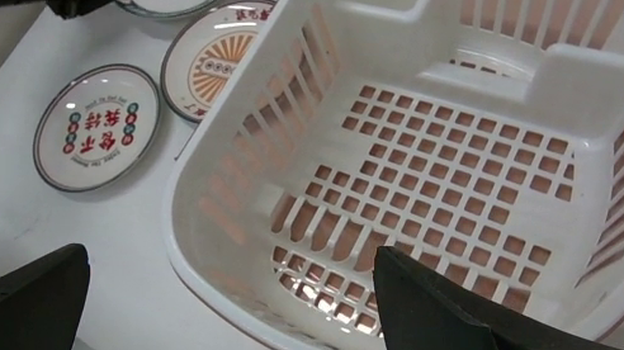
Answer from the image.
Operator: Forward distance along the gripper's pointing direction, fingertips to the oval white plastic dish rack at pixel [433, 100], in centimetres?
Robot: 33.4 centimetres
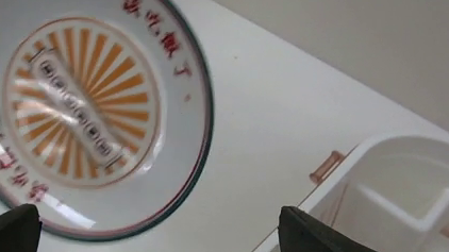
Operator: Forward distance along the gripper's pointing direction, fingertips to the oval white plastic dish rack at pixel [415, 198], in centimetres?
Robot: 20.2 centimetres
